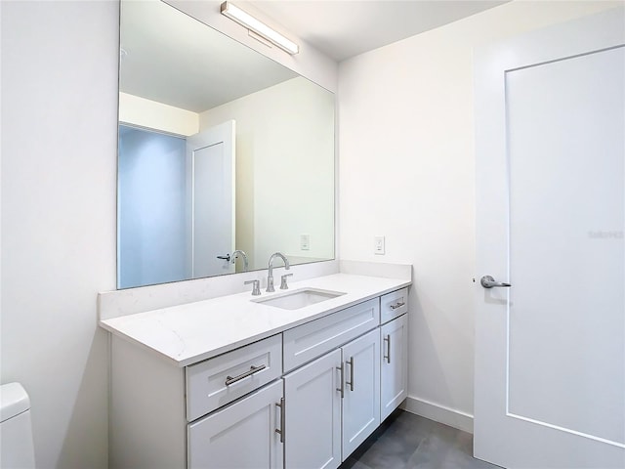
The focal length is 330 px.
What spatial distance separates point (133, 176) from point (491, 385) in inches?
75.9

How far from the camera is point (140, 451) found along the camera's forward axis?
43.8 inches

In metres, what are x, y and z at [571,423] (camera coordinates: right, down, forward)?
(1.16, 0.85, 1.47)

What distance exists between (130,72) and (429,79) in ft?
5.35

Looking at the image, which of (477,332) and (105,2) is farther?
(477,332)

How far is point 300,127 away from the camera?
2236mm

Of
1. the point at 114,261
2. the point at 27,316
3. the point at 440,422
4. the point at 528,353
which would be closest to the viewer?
the point at 27,316

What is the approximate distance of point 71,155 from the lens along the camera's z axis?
1199mm

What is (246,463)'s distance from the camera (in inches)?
42.4

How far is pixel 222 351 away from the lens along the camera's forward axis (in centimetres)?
98

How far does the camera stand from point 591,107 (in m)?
1.42

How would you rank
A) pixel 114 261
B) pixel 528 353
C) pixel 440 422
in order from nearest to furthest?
pixel 114 261
pixel 528 353
pixel 440 422

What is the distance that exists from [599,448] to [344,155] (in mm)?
2060

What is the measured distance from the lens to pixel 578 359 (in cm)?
146

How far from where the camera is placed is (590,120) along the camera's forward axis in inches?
56.1

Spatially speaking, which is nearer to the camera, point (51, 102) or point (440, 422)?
point (51, 102)

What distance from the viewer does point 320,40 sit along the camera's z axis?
2.12 meters

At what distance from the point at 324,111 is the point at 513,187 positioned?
1350mm

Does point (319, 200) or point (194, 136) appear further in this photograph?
point (319, 200)

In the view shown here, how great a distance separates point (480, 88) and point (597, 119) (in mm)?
505

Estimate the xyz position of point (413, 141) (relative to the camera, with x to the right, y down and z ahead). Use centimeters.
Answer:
(64, -59, 208)

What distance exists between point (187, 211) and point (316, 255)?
100 cm

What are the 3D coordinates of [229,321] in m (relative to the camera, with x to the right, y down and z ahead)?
(-0.31, 0.33, 1.23)
